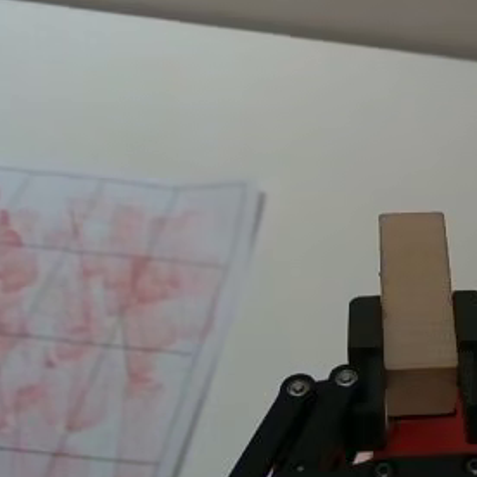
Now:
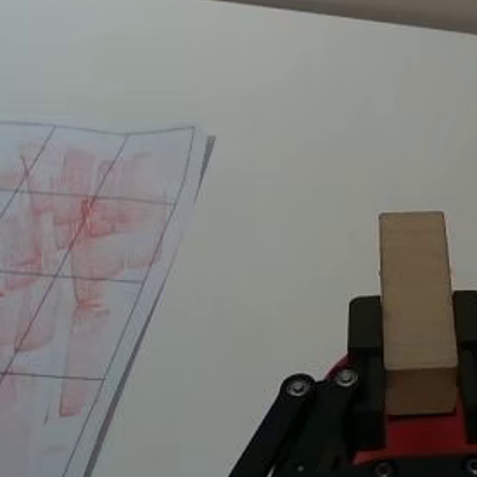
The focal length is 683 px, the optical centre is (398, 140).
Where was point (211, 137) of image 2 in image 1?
[263, 194]
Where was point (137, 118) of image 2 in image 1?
[187, 171]
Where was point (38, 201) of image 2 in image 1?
[88, 262]
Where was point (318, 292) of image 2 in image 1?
hidden
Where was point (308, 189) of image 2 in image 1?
[363, 253]
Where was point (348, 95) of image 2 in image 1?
[402, 149]
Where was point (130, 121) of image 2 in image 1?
[180, 175]
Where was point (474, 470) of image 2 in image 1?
on the gripper
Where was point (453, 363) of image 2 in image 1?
on the gripper
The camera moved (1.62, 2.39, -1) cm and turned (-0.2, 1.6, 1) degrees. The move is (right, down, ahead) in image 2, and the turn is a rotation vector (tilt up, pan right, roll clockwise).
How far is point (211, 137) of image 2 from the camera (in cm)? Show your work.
Match in image 1: (263, 194)
Lens distortion: small
Without the rotation = (263, 194) rotated by (0.2, -1.6, -1) degrees = (244, 194)
Disparity in y = 194 - 137 = 57 px
Pixels from centre = 194 - 140 = 54 px
Depth = (focal length * move down - pixels from centre * move ahead) / disparity = (683 * 2.39 - 54 * (-1)) / 57 = (1632.37 - (-54)) / 57 = 1686.37 / 57 = 29.6 cm
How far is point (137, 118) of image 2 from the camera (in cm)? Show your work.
Match in image 1: (187, 171)
Lens distortion: small
Without the rotation = (187, 171) rotated by (0.2, -1.6, -1) degrees = (167, 173)
Disparity in y = 173 - 118 = 55 px
Pixels from centre = 173 - 140 = 33 px
Depth = (focal length * move down - pixels from centre * move ahead) / disparity = (683 * 2.39 - 33 * (-1)) / 55 = (1632.37 - (-33)) / 55 = 1665.37 / 55 = 30.3 cm
